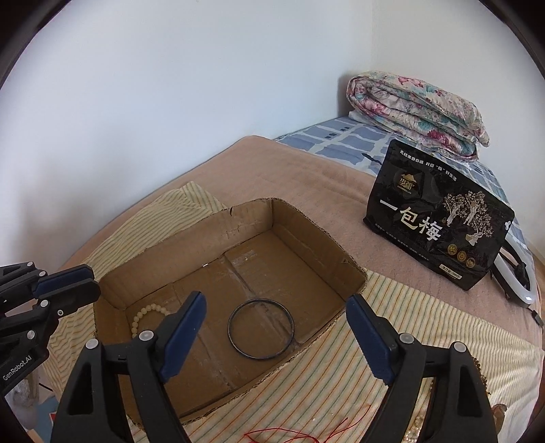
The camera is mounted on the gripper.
I need to know which of the spot at pixel 356,308 and the spot at pixel 94,249 is farther from the camera.
Answer: spot at pixel 94,249
I need to know which of the spot at pixel 100,216 and the spot at pixel 225,263 is farther from the camera.
Answer: spot at pixel 100,216
I need to know which of the spot at pixel 434,288 and the spot at pixel 154,202 is farther from the camera.
Answer: spot at pixel 154,202
i need the depth for the spot at pixel 173,203
Report lengths in mm.
Answer: 358
